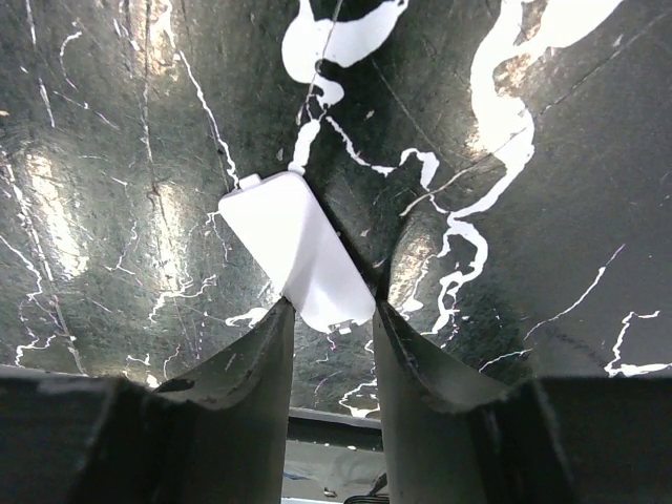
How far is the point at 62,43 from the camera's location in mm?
86

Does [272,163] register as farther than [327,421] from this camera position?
No

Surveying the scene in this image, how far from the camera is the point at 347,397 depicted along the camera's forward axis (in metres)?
0.20

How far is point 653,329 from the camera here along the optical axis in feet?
0.51

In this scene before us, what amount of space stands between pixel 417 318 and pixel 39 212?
12.9cm

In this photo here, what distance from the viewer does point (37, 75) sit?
91mm

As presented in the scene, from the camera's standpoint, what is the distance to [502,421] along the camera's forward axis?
0.04 meters

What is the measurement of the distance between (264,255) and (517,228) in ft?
0.25

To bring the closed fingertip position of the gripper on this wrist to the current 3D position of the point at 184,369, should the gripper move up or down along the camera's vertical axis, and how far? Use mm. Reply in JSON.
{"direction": "down", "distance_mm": 33}

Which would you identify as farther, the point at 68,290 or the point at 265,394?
the point at 68,290

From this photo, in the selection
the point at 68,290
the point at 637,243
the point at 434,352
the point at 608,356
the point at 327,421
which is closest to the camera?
the point at 434,352

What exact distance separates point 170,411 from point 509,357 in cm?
16.0

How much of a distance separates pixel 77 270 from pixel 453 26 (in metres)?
0.14

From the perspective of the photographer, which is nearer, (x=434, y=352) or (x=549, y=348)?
(x=434, y=352)

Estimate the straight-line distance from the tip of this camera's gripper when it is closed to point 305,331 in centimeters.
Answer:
2.1

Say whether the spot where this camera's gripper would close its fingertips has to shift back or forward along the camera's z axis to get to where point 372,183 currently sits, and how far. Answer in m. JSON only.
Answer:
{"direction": "back", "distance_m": 0.039}

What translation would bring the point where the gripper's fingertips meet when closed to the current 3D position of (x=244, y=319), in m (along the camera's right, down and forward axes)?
(-0.035, 0.005, 0.009)

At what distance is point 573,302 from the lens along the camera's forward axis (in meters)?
0.14

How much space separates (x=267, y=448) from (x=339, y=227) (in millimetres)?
64

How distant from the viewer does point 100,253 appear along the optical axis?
0.13 meters

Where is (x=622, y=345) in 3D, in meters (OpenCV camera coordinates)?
(0.113, 0.036, 0.163)

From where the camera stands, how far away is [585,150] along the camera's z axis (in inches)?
3.96

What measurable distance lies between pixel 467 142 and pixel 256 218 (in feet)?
0.20

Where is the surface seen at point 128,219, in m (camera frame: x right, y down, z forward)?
(-0.064, -0.011, 0.123)

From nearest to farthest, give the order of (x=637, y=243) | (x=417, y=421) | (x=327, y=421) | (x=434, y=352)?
(x=417, y=421), (x=434, y=352), (x=637, y=243), (x=327, y=421)

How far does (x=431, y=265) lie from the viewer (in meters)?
0.13

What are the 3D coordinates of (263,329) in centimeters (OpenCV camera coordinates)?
(-2.1, 2.0, 11.1)
